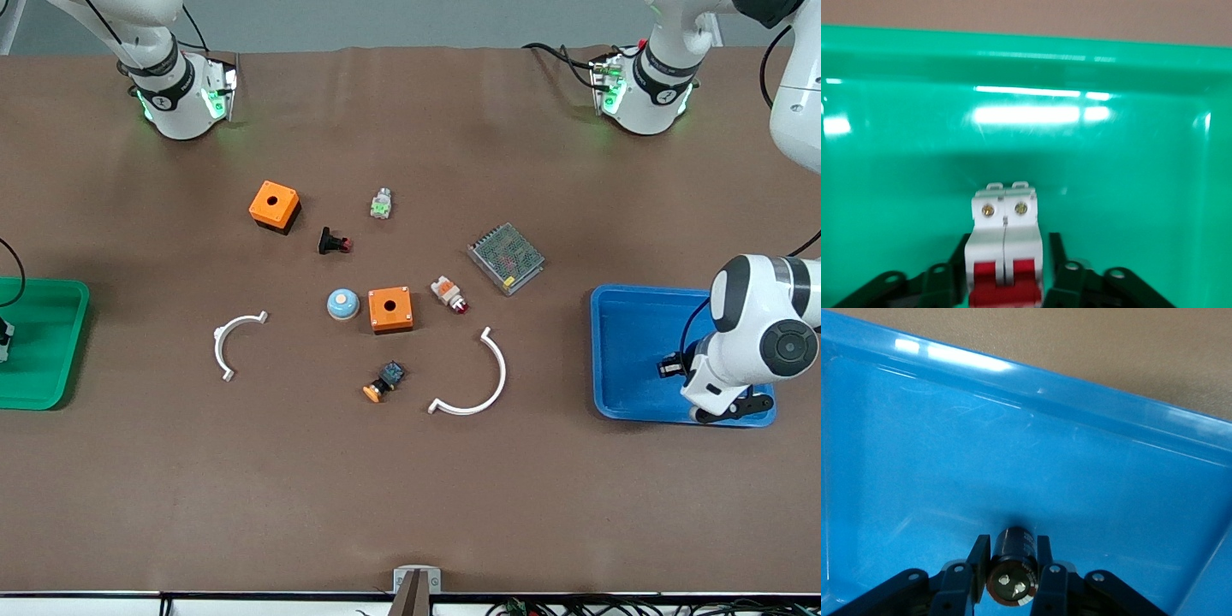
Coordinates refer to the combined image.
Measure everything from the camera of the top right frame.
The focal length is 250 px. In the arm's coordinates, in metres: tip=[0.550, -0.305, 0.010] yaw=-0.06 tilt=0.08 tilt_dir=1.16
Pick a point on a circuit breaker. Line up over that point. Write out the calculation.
Circuit breaker: pixel (1005, 247)
Where the gripper would land: (1011, 245)
Error right in the picture ≈ -0.001 m
Error up in the picture ≈ 0.019 m
Picture right, in the arm's axes = (cos(yaw), sin(yaw)) = (cos(-0.06), sin(-0.06)) = (0.998, -0.060)
Picture up, in the arm's axes = (-sin(yaw), cos(yaw)) = (0.060, 0.998)
Move = error right · picture right + error up · picture up = -0.001 · (0.998, -0.060) + 0.019 · (0.060, 0.998) = (0.000, 0.019) m
Target = tip + move = (0.550, -0.305) + (0.000, 0.019) = (0.550, -0.286) m
Distance to move = √(0.000² + 0.019²) = 0.019 m
Lined up already (within 0.02 m)? 0.019 < 0.02, so yes
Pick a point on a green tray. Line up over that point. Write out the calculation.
Green tray: pixel (1026, 71)
Where the gripper would land: (1011, 245)
Error right in the picture ≈ 0.011 m
Error up in the picture ≈ 0.114 m
Picture right, in the arm's axes = (cos(yaw), sin(yaw)) = (cos(-0.06), sin(-0.06)) = (0.998, -0.060)
Picture up, in the arm's axes = (-sin(yaw), cos(yaw)) = (0.060, 0.998)
Move = error right · picture right + error up · picture up = 0.011 · (0.998, -0.060) + 0.114 · (0.060, 0.998) = (0.018, 0.113) m
Target = tip + move = (0.550, -0.305) + (0.018, 0.113) = (0.568, -0.192) m
Distance to move = √(0.018² + 0.113²) = 0.114 m
Lined up already (within 0.02 m)? 0.114 ≥ 0.02, so no
